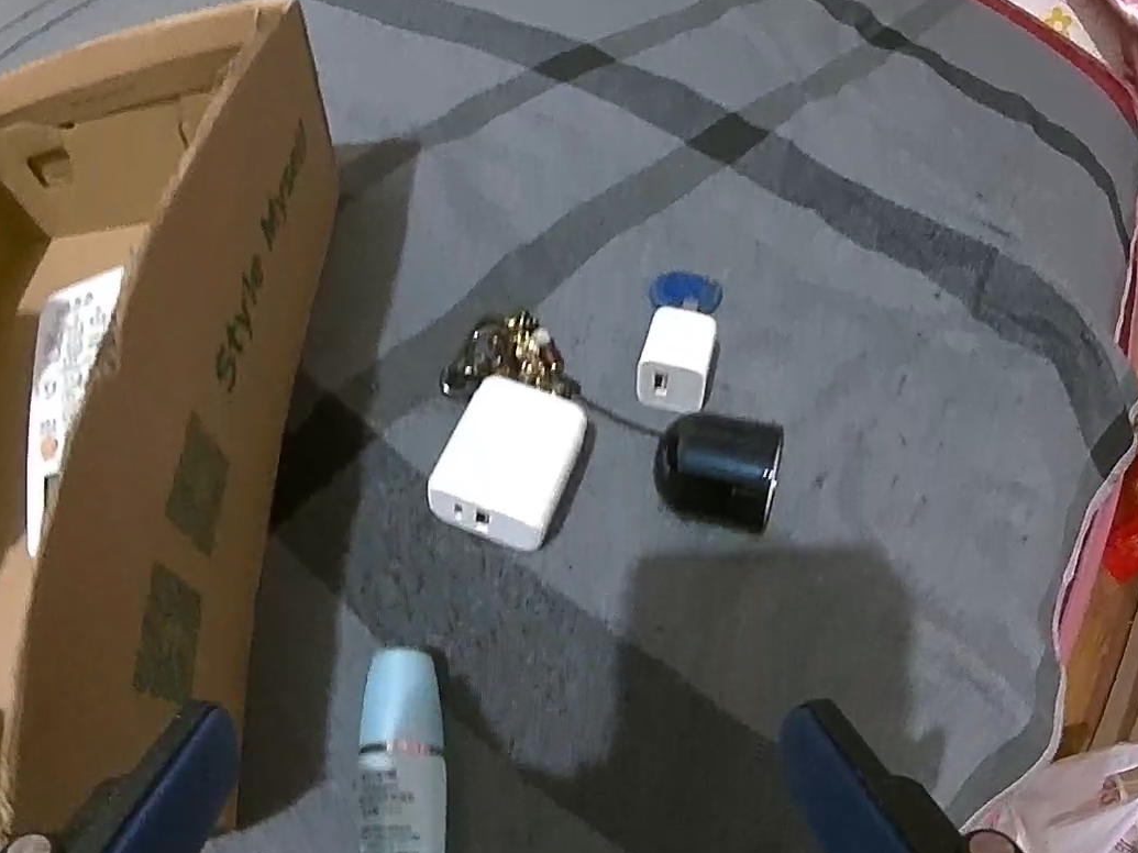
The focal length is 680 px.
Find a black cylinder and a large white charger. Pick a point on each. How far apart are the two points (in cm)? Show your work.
Black cylinder: pixel (719, 461), depth: about 21.4 cm
Large white charger: pixel (510, 463), depth: about 23.0 cm
Gap in the image plane: about 6.8 cm
Depth gap = 23.0 - 21.4 = 1.6 cm
Total distance = sqrt(gap in the image plane^2 + depth gap^2) = sqrt(6.8^2 + 1.6^2) = 7.0 cm
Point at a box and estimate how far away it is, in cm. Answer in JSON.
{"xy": [197, 433], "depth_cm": 17.7}
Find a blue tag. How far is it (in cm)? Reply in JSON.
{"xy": [683, 290], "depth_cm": 28.2}
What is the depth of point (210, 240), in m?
0.176
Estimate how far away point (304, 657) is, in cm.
21.6
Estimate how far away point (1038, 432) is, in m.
0.243
